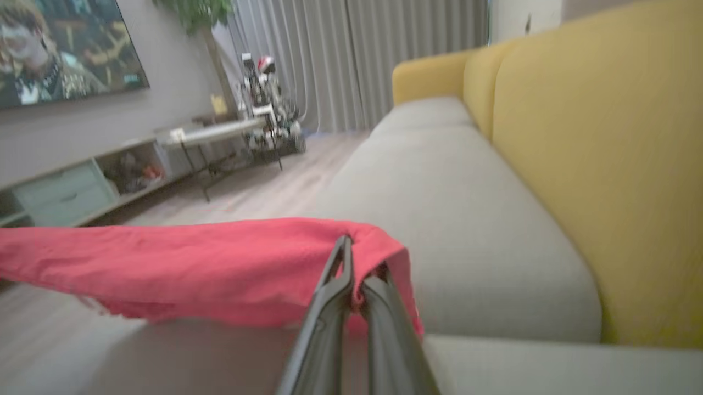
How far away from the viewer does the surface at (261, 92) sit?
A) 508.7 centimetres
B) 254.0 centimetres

B

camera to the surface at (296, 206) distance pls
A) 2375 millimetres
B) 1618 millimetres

B

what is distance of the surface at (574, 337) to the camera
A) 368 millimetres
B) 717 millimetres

A

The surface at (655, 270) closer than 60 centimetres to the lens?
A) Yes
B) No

A

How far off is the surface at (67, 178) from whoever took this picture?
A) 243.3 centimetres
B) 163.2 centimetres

B

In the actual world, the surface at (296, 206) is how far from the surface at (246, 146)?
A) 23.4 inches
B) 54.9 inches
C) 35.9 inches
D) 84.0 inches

B

